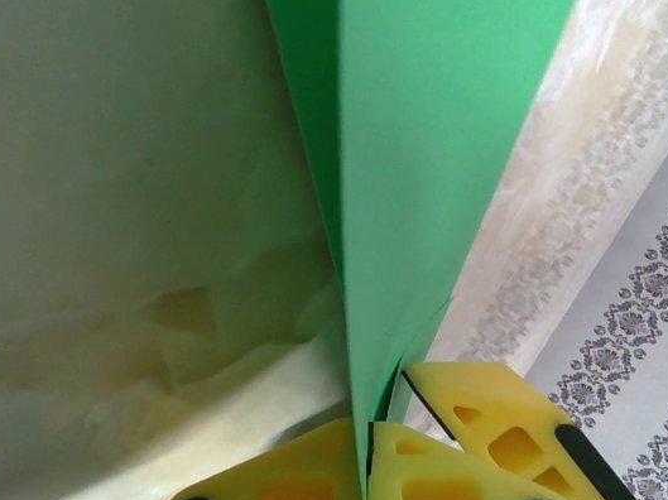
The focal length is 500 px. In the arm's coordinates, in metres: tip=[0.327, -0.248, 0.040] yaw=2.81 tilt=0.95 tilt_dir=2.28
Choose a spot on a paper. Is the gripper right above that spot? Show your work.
Paper: at (423, 110)
Going straight down, the gripper lands at: (276, 370)
Error right in the picture ≈ 0.036 m
Error up in the picture ≈ 0.047 m
Picture right, in the arm's axes = (cos(yaw), sin(yaw)) = (cos(2.81), sin(2.81)) = (-0.946, 0.326)
Picture up, in the arm's axes = (-sin(yaw), cos(yaw)) = (-0.326, -0.946)
Move = error right * picture right + error up * picture up = 0.036 * (-0.946, 0.326) + 0.047 * (-0.326, -0.946) = (-0.049, -0.033) m
New position = tip + move = (0.327, -0.248) + (-0.049, -0.033) = (0.278, -0.281) m
Length of the move = sqrt((-0.049)^2 + (-0.033)^2) = 0.059 m
Lined up (within 0.02 m)? 0.059 >= 0.02, so no
